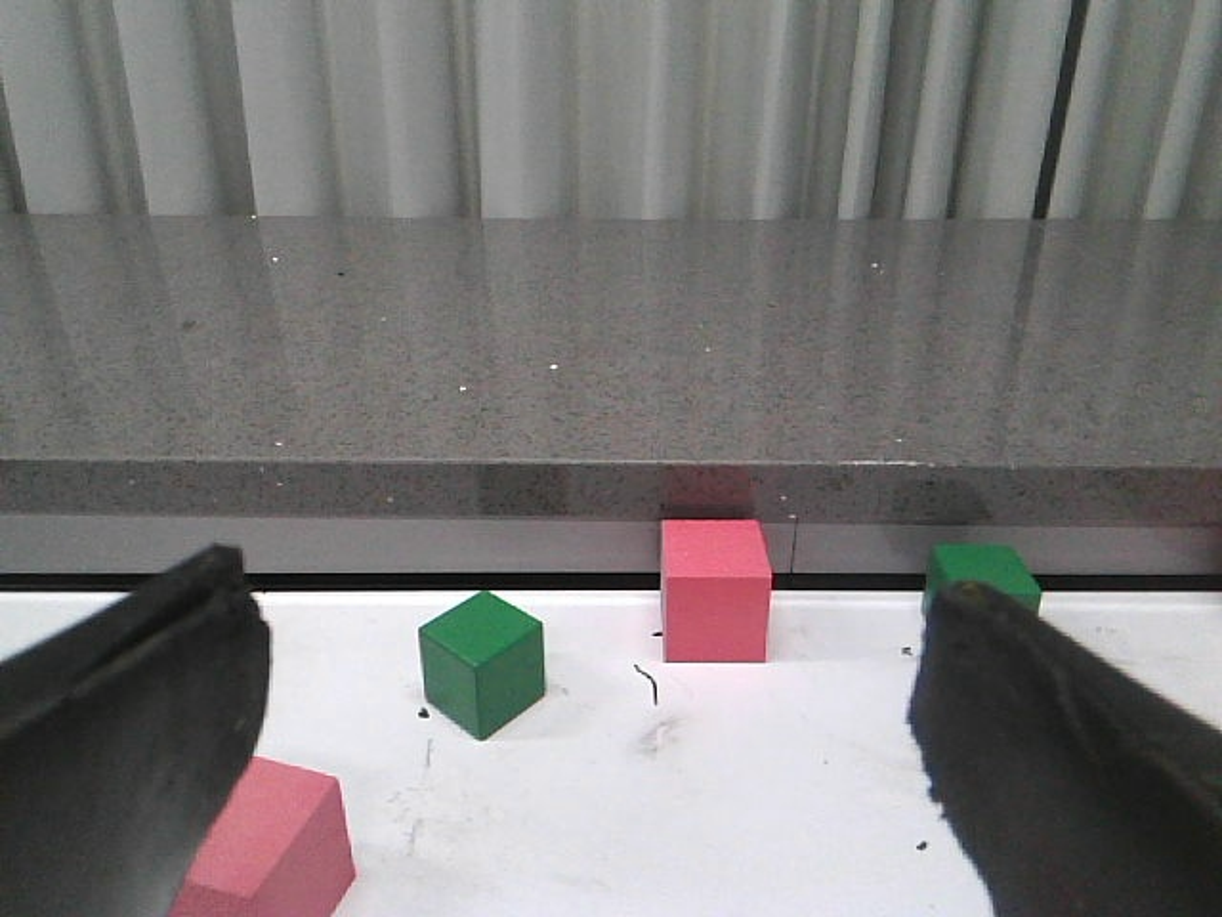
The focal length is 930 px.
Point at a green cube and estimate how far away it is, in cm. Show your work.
Position in the image: (482, 650)
Endpoints: (429, 700), (538, 620)
Size in pixels = sqrt((538 - 429)**2 + (700 - 620)**2) = 135 px
True size ~ 7.4 cm
Distance = focal length * true size / size in pixels = 930 * 7.4 / 135 = 51.0 cm
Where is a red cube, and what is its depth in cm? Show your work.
Position in the image: (715, 558)
Endpoints: (716, 520), (716, 660)
Size in pixels = 660 - 520 = 140 px
True size ~ 8.0 cm
Distance = focal length * true size / size in pixels = 930 * 8.0 / 140 = 53.1 cm
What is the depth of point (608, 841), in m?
0.428
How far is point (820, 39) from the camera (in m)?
1.053
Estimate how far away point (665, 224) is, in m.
1.096
